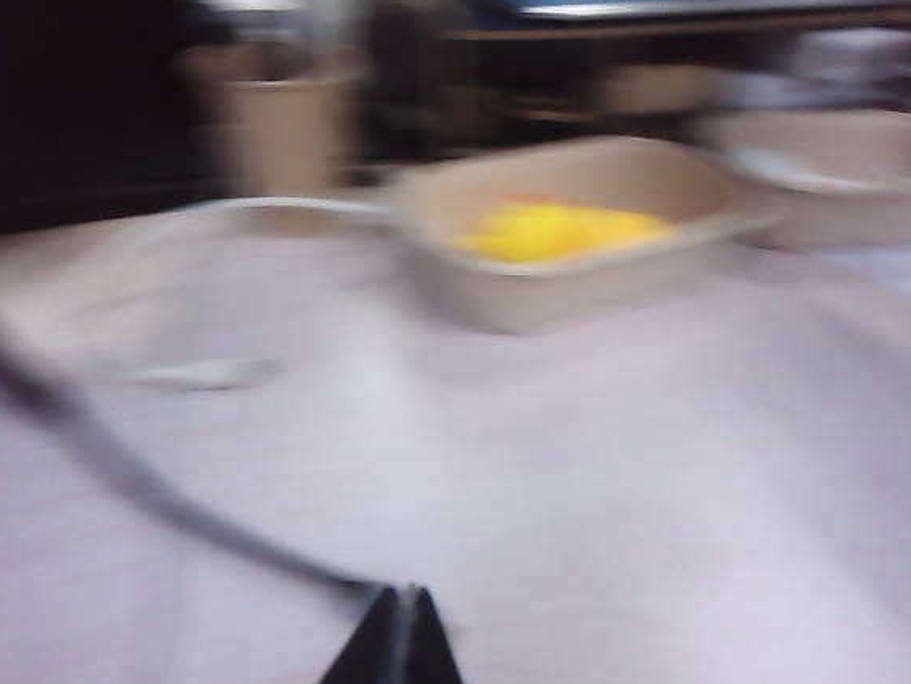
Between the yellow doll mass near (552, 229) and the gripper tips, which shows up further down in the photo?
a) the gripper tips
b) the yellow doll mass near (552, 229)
a)
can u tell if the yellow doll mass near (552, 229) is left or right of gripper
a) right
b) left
a)
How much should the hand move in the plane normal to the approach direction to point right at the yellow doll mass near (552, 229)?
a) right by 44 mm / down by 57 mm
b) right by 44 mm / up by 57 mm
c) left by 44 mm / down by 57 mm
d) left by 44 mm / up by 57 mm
a)
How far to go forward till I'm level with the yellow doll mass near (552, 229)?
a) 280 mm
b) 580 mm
a)
